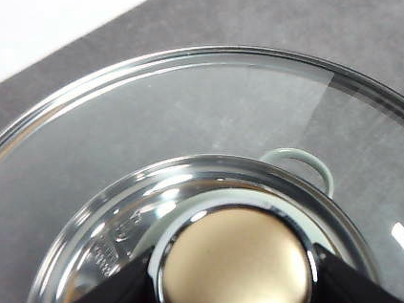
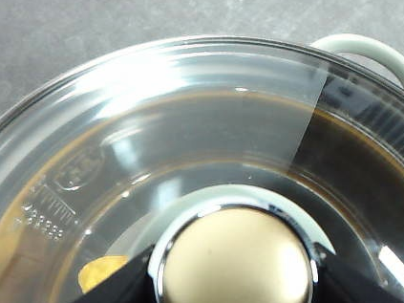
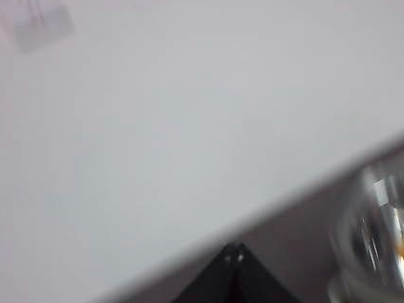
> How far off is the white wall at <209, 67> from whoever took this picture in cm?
76.2 centimetres
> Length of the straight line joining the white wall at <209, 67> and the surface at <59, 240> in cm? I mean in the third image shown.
39.3 centimetres
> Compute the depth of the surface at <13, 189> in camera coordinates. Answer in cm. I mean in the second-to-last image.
18.9 centimetres
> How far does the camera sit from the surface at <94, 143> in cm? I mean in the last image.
73.8 centimetres
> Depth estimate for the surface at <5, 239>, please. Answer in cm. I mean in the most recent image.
73.1 centimetres
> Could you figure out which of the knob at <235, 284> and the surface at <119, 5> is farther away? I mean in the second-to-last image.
The surface at <119, 5>
